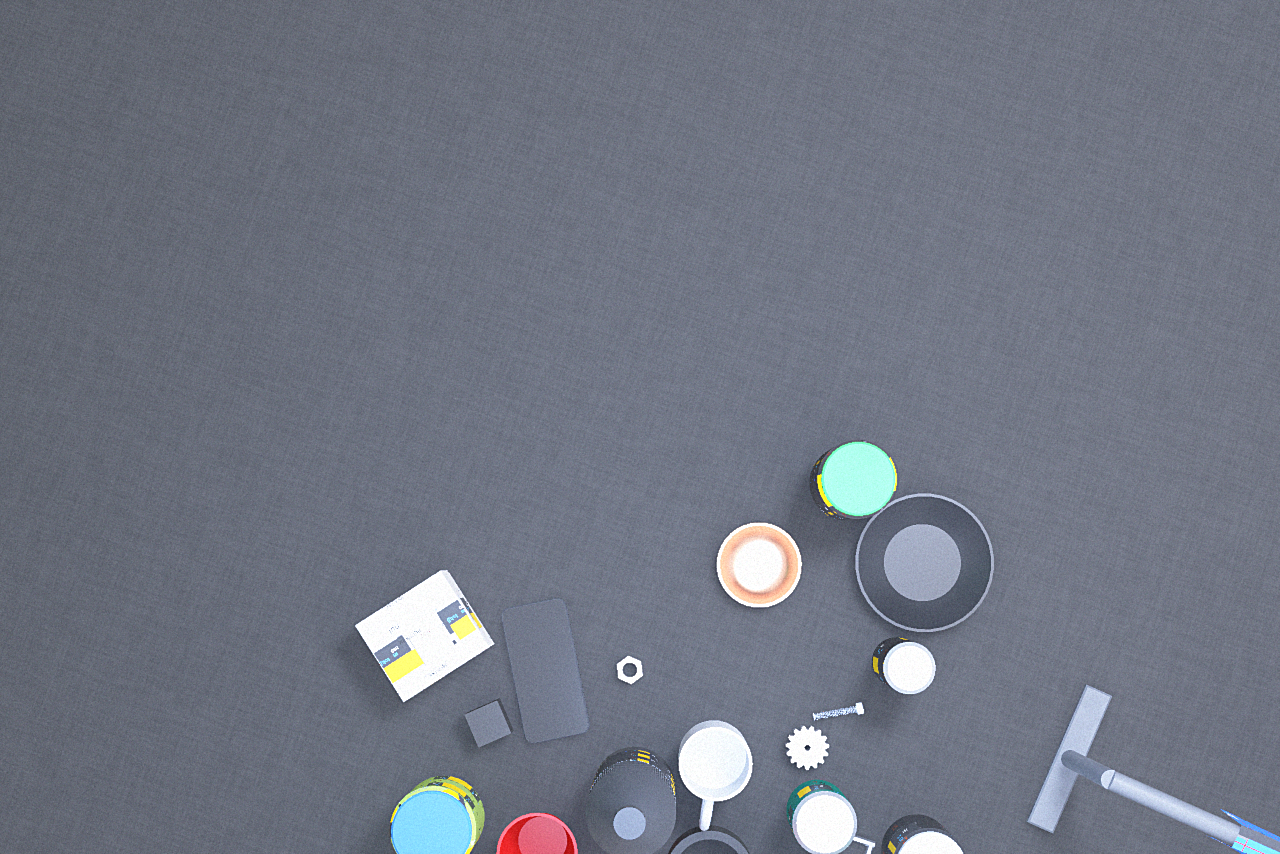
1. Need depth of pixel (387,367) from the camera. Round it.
238 centimeters
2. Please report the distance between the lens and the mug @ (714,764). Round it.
235 centimeters
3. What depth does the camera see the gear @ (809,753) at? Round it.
233 centimeters
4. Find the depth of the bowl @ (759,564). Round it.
236 centimeters
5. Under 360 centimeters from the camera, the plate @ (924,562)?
yes
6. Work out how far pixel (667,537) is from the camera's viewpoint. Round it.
237 centimeters
